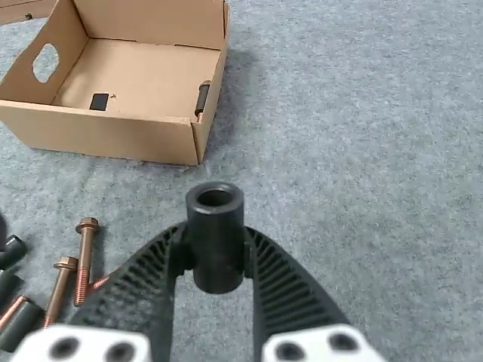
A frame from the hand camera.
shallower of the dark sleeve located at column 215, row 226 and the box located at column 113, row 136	The dark sleeve
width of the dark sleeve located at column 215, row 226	2.0 centimeters
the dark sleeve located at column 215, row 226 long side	4.3 centimeters
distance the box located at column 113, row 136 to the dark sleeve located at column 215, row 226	23.4 centimeters
